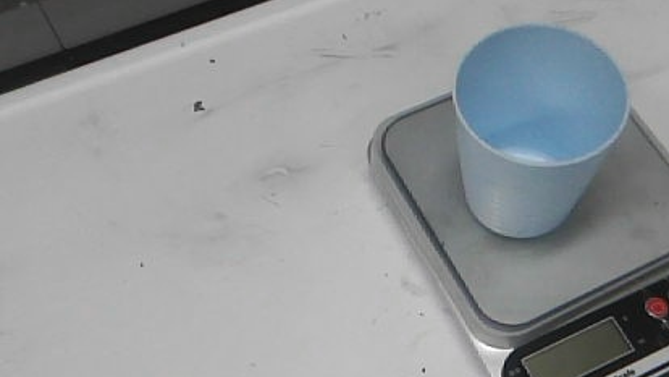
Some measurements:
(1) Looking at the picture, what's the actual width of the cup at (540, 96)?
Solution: 72 millimeters
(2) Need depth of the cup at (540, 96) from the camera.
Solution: 382 millimeters
